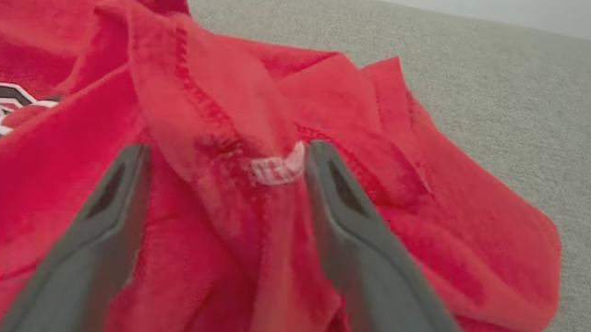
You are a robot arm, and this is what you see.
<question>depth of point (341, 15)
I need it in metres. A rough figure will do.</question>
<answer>approx. 0.31 metres</answer>
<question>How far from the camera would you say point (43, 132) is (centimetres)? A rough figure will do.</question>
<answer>approx. 12 centimetres</answer>
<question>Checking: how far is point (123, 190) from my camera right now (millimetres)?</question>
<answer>approx. 92 millimetres</answer>
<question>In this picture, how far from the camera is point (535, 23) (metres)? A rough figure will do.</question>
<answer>approx. 0.50 metres</answer>
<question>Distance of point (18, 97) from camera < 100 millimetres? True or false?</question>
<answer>false</answer>
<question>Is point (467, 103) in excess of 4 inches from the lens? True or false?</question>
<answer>true</answer>
